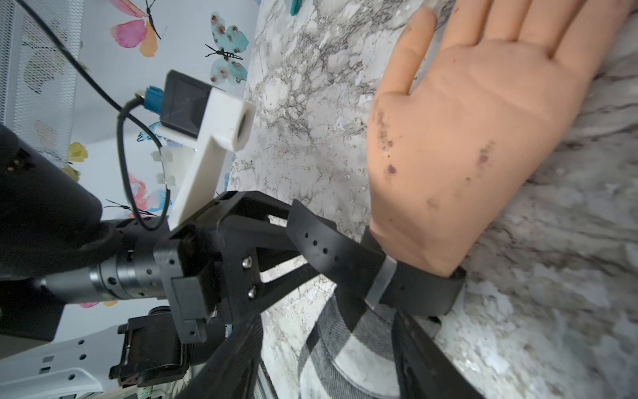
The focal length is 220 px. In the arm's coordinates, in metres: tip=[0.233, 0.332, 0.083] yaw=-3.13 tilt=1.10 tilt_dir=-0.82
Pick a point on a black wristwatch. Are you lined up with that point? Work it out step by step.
Black wristwatch: at (386, 281)
Spot straight below the gripper: (421, 304)
Offset right in the picture ~ 0.015 m (as if seen from straight overhead; perspective puts the point's pixel left of the landing spot)
Offset up in the picture ~ 0.017 m
Picture right, in the arm's axes = (cos(yaw), sin(yaw)) = (cos(-3.13), sin(-3.13)) = (-1.000, -0.012)
Picture up, in the arm's axes = (-sin(yaw), cos(yaw)) = (0.012, -1.000)
Move = offset right * picture right + offset up * picture up = 0.015 * (-1.000, -0.012) + 0.017 * (0.012, -1.000) = (-0.015, -0.017) m
Target = tip + move = (0.233, 0.332) + (-0.015, -0.017) = (0.218, 0.315) m
Length of the move = sqrt((-0.015)**2 + (-0.017)**2) = 0.023 m
Lined up (within 0.02 m)? 0.023 >= 0.02, so no
